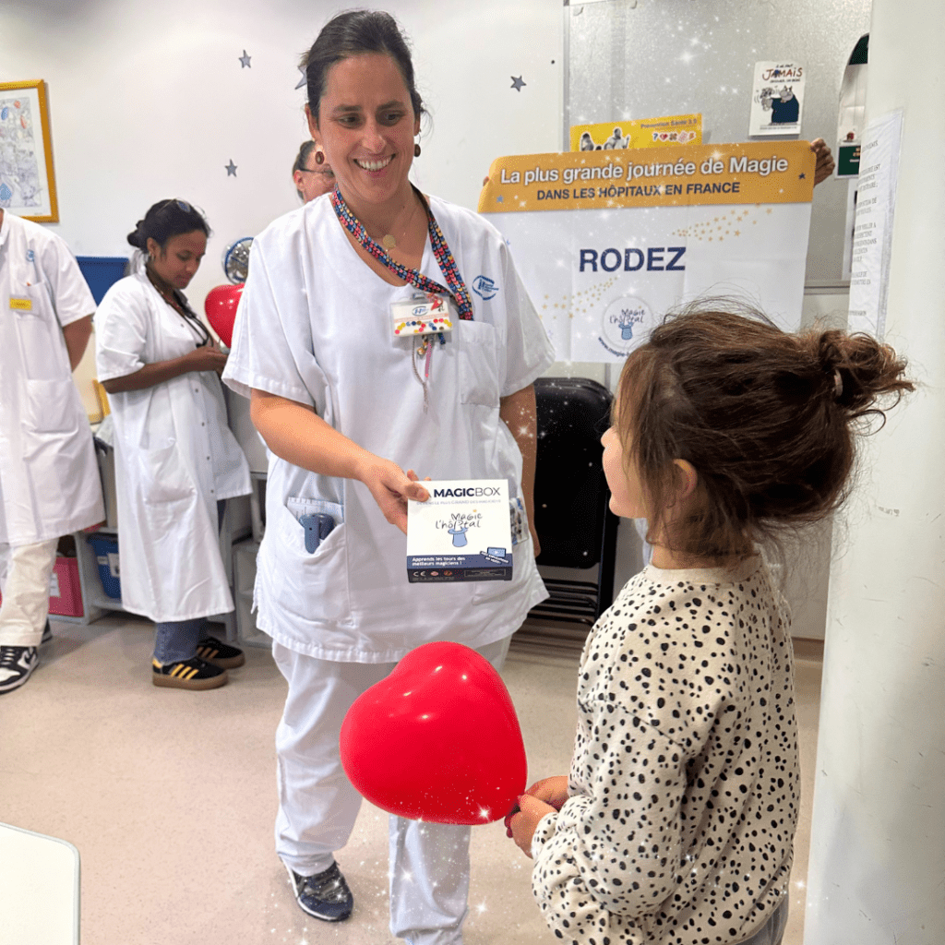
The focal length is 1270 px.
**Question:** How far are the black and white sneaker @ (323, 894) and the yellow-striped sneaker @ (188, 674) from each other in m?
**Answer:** 1.16 m.

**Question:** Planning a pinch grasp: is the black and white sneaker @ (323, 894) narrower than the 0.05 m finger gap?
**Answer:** No.

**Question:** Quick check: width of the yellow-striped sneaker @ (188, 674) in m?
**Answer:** 0.09 m.

